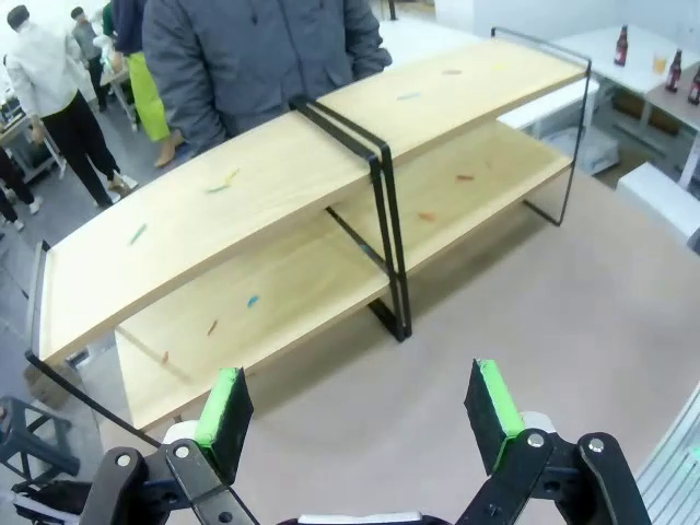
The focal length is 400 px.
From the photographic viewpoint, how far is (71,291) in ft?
1.207

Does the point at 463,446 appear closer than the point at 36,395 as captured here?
Yes

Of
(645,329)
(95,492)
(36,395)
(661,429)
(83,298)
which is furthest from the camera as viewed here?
(36,395)

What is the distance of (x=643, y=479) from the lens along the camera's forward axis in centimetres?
40.6

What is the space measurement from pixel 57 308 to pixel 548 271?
75.9cm

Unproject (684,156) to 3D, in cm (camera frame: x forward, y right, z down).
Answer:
(165.1, 194.7, -64.9)

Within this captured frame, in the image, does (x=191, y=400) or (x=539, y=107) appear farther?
(x=539, y=107)

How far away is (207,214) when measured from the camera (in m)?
0.396

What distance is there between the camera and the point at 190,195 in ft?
1.400

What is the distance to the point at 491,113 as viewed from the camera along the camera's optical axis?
430 millimetres

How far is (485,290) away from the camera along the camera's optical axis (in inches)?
26.48

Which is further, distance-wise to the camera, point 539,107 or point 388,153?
point 539,107

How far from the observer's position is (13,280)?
207.5 cm

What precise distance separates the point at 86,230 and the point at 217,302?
21.5 cm

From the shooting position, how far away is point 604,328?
0.577m

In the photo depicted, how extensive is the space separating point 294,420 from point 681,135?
271.7 cm

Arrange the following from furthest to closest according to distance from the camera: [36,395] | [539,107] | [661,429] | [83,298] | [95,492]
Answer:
1. [36,395]
2. [539,107]
3. [661,429]
4. [83,298]
5. [95,492]

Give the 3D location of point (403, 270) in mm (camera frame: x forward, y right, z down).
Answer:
(513, 69, 3)

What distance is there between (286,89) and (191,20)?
10.01 inches

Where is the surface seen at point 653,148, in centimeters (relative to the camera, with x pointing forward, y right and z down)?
(174.0, 175.5, -69.4)

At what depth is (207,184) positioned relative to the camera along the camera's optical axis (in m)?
0.433

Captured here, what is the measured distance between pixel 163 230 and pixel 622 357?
69.3 centimetres

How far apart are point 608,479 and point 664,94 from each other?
1765mm
